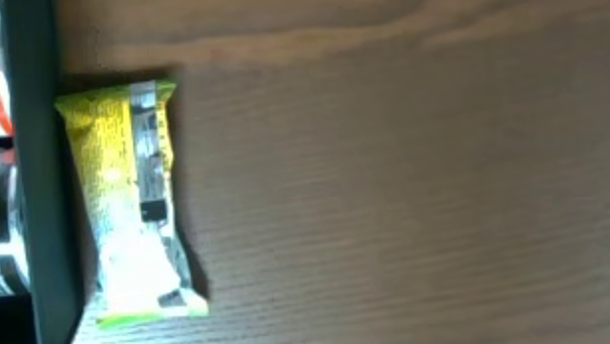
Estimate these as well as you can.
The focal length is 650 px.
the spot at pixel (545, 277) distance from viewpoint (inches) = 14.5
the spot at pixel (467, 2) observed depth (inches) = 13.1
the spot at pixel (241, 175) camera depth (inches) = 13.0
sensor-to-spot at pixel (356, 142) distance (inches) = 13.3
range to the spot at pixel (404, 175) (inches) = 13.5
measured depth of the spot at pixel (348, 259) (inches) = 13.7
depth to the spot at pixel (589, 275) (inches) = 14.7
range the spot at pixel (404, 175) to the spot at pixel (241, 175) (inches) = 3.3
